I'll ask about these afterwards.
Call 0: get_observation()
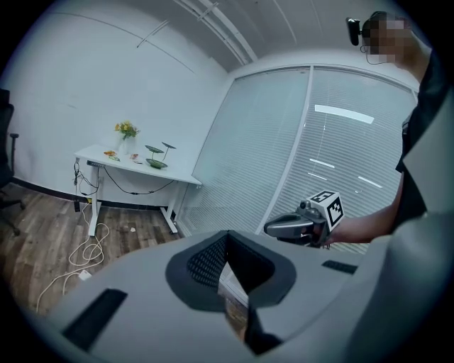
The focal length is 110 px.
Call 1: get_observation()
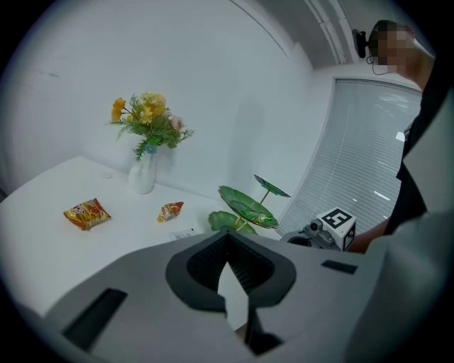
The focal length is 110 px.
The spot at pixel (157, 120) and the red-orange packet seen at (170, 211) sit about 0.294 meters from each other.
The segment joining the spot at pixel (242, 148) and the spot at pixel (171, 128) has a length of 0.401 meters.
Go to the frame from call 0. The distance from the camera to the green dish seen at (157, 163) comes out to 0.993 meters.
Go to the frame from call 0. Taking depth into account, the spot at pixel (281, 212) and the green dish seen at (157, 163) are 1.214 meters apart.
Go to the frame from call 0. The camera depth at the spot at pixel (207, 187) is 1.197 meters.
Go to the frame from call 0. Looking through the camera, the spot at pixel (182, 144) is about 1.298 meters away.
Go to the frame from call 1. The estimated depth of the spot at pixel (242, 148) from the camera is 0.606 meters.
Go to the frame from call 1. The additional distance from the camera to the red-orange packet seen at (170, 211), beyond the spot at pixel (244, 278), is 0.239 meters.
